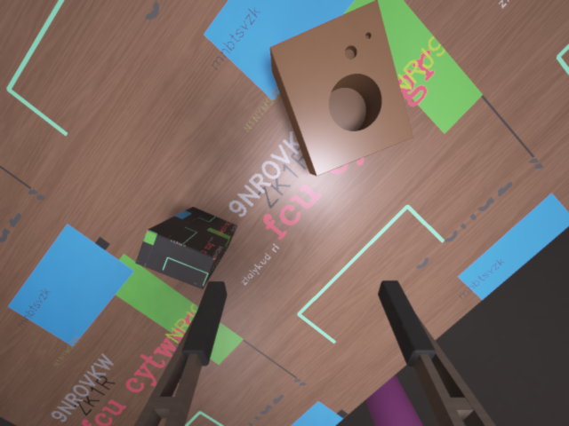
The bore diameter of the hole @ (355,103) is 4.4 cm.
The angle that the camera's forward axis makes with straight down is 13 degrees.
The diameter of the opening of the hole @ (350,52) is 1.0 cm.
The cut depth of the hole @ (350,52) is 0.6 cm.
